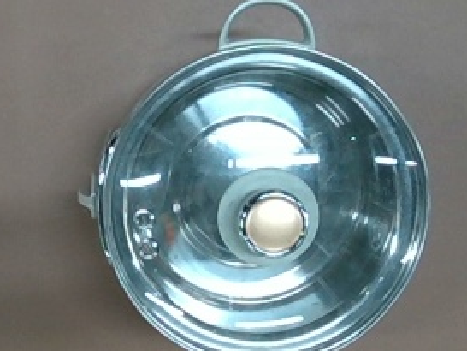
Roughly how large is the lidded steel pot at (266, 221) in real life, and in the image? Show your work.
Real size ≈ 24.1 cm
Edges: (147, 320), (380, 91)
Size in the image = √((380 − 147)² + (320 − 91)²) = 327 px
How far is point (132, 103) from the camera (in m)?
0.610
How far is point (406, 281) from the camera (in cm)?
48.6
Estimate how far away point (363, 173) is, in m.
0.528
